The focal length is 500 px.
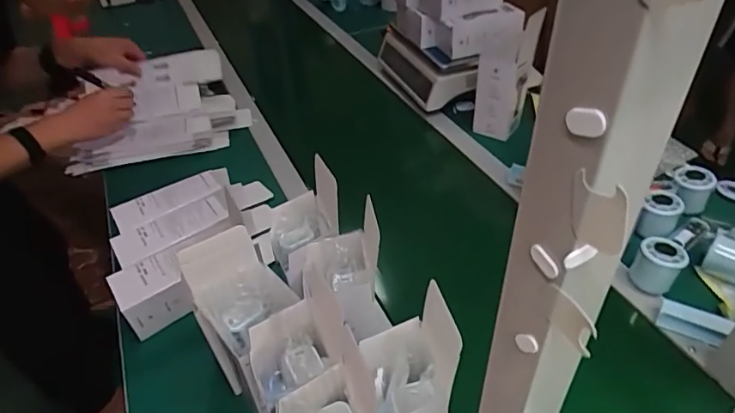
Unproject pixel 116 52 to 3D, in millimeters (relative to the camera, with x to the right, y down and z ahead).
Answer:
(-515, -315, 1023)

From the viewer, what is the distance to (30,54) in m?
1.009

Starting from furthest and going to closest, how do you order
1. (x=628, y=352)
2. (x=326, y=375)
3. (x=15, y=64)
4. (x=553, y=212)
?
(x=15, y=64)
(x=628, y=352)
(x=326, y=375)
(x=553, y=212)

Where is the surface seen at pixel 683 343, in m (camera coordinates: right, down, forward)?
(0.392, 0.171, 0.623)

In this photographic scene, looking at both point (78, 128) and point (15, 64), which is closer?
point (78, 128)

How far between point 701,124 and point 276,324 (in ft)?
6.958

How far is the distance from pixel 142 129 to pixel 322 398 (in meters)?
0.804

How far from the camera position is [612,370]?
2.530 ft

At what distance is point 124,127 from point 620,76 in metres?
0.962

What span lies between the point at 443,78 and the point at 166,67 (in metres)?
0.591

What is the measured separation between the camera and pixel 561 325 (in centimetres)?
24.6

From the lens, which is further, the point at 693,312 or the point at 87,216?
the point at 87,216

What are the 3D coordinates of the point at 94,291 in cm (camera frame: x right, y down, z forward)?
(-85.6, 26.6, 156.4)

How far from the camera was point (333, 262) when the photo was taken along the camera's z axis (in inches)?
20.44

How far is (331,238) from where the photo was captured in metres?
0.521

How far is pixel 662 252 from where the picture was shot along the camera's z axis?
2.181 ft

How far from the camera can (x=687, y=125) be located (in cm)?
202.0

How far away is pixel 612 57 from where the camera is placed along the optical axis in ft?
0.554

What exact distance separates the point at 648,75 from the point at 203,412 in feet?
1.968

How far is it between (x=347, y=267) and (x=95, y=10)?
5.504 feet

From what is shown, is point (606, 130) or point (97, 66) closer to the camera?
point (606, 130)

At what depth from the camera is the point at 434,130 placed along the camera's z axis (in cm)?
109.4

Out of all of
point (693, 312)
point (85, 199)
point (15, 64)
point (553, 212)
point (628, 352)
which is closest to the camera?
point (553, 212)
